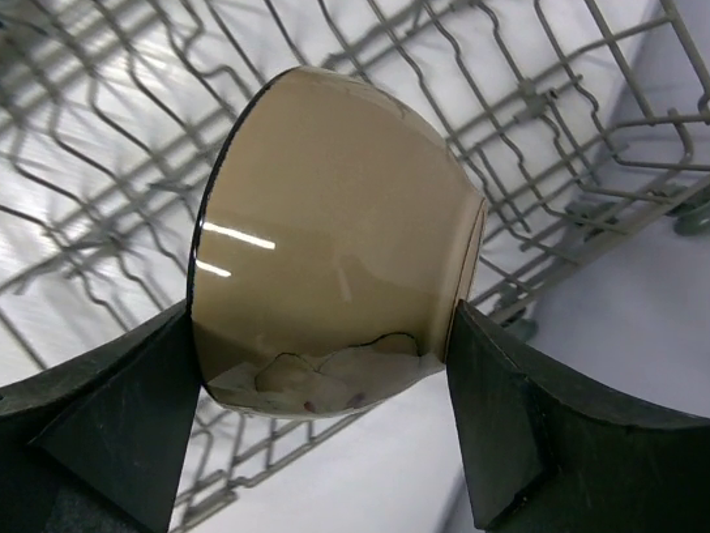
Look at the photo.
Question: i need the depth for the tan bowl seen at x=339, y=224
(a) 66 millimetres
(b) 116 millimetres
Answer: (b)

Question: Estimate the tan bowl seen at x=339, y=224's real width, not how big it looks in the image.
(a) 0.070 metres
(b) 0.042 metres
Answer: (a)

